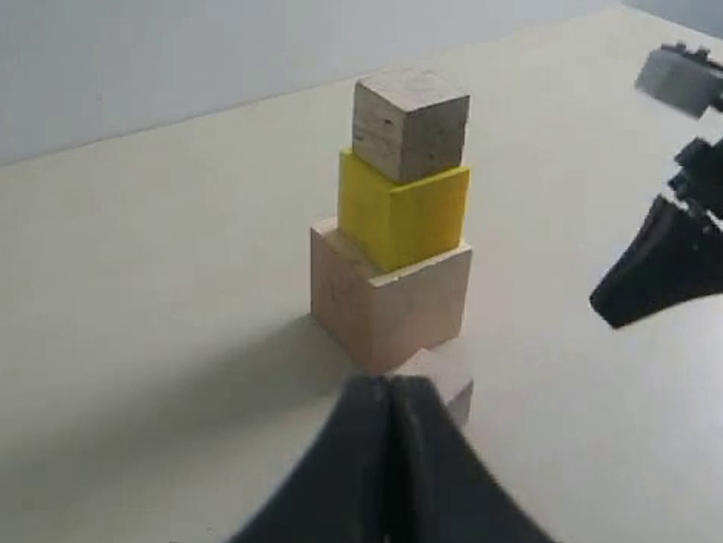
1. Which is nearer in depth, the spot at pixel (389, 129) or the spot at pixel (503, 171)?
the spot at pixel (389, 129)
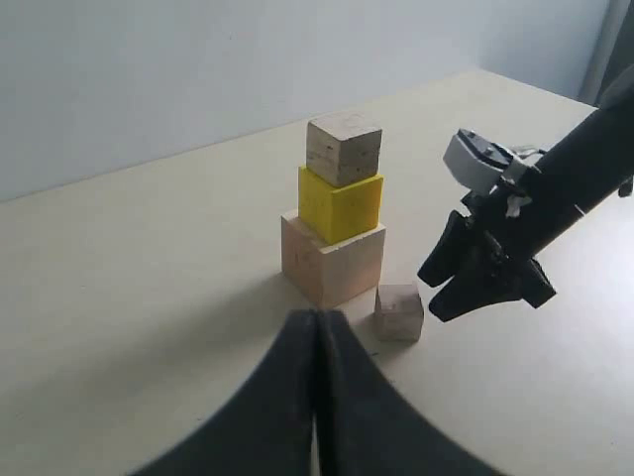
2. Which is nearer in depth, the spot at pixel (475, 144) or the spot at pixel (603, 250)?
the spot at pixel (475, 144)
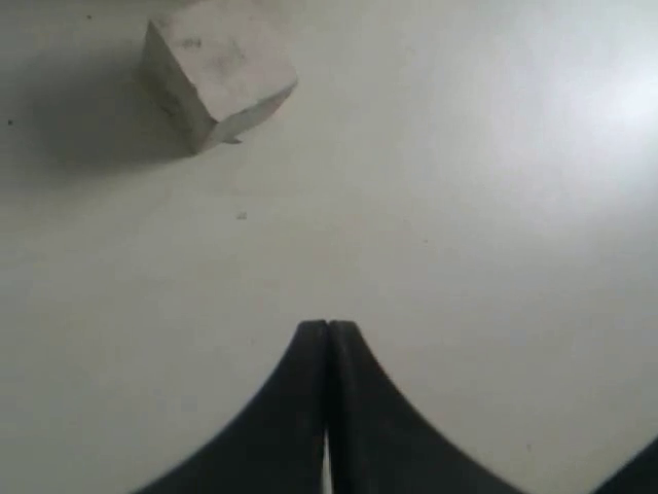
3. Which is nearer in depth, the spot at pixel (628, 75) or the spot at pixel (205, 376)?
the spot at pixel (205, 376)
